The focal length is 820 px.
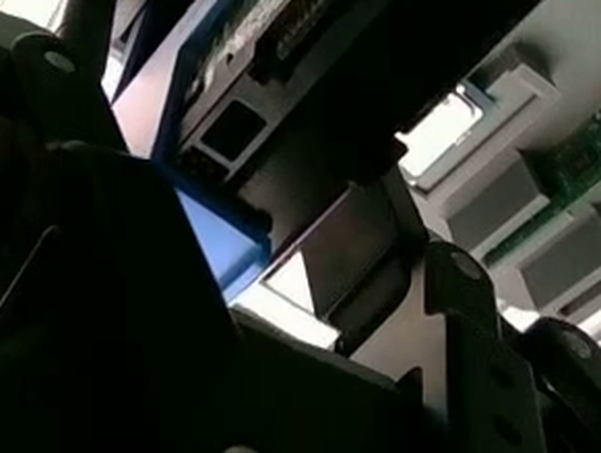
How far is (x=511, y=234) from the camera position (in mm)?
278

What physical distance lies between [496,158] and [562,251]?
1.69 inches

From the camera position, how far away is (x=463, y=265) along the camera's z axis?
0.13 metres

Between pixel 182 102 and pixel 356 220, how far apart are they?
1.53 inches

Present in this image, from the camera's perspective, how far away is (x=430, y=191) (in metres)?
0.28

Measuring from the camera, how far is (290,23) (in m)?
0.10

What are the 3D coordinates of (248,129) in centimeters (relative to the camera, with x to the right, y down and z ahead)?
(-0.7, -1.3, 10.6)

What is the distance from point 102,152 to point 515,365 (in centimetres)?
5.5

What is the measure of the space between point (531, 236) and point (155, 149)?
7.54 inches

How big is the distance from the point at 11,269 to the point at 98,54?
0.133ft

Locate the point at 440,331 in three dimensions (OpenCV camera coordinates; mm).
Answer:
(16, 12, 105)

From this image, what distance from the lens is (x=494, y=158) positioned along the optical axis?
0.28 meters

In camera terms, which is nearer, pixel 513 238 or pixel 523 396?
pixel 523 396

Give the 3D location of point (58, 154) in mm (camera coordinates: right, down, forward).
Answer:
(-28, -8, 91)

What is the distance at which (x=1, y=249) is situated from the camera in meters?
0.10

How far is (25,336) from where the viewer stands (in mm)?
77

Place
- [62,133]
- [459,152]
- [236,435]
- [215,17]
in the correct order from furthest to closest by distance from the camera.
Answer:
[459,152], [215,17], [62,133], [236,435]

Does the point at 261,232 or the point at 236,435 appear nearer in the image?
the point at 236,435

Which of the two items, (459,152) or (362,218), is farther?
(459,152)

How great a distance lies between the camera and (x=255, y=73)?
0.334ft

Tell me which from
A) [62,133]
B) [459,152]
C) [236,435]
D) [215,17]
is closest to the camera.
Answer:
[236,435]

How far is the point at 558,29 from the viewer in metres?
0.26

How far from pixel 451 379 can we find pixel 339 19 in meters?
0.04
